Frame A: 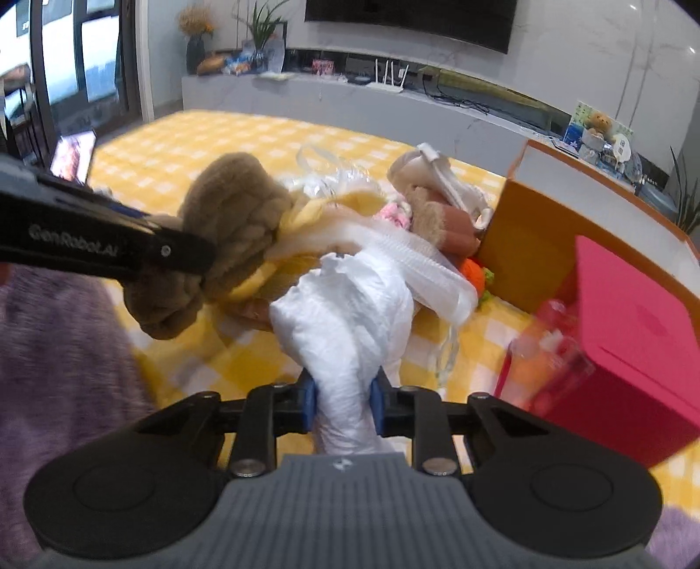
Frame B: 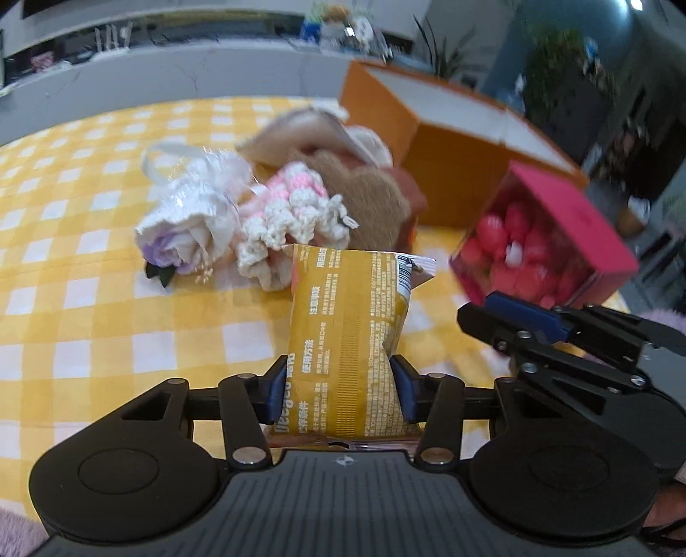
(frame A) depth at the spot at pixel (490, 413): 80 mm
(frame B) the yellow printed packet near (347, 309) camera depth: 131 mm
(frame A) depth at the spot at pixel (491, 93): 1423 mm
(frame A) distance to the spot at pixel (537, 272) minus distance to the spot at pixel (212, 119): -365 mm
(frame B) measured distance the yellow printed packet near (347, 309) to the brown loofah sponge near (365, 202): 109 mm
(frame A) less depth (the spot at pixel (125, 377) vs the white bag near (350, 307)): The white bag near (350, 307)
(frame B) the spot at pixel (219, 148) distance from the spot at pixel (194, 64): 1301 mm
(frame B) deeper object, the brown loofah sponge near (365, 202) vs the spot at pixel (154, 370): The brown loofah sponge near (365, 202)
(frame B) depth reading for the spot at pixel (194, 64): 1103 mm
